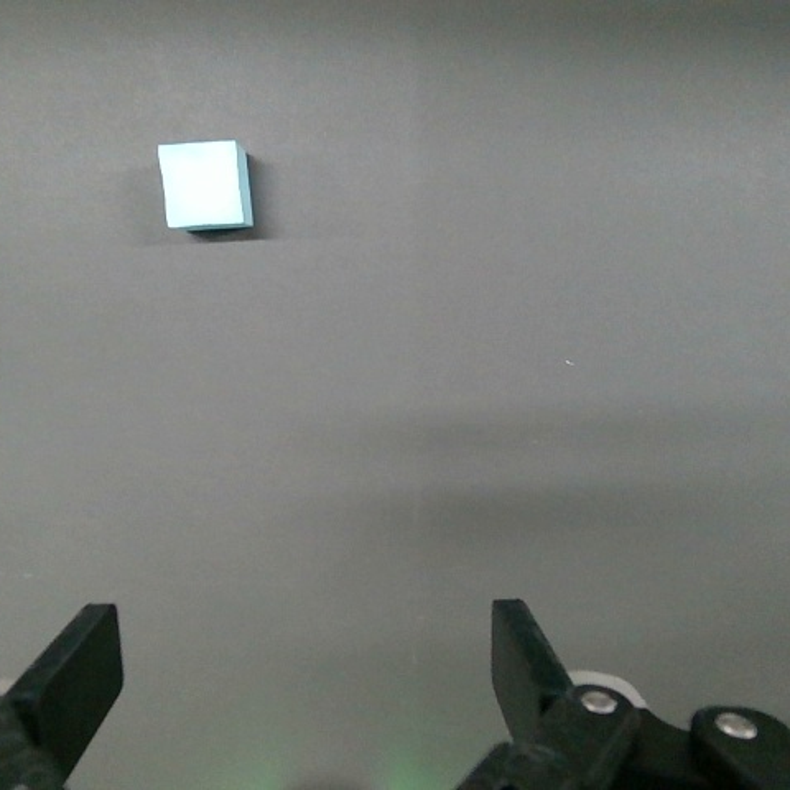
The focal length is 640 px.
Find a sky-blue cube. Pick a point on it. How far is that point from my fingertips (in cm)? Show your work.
Where the fingertips would meet: pixel (309, 643), depth ≈ 16.4 cm
Sky-blue cube: pixel (203, 173), depth ≈ 48.3 cm
Forward = object depth - fingertip depth = 48.3 - 16.4 = 31.9 cm
Right of the fingertips ≈ -10.0 cm
Down from the fingertips ≈ -23.6 cm
Distance = √(forward² + right² + down²) = √(31.9² + (-10.0)² + (-23.6)²) = 40.9 cm
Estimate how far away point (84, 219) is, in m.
0.543
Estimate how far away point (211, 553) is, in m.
0.608
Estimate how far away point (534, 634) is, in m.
0.131
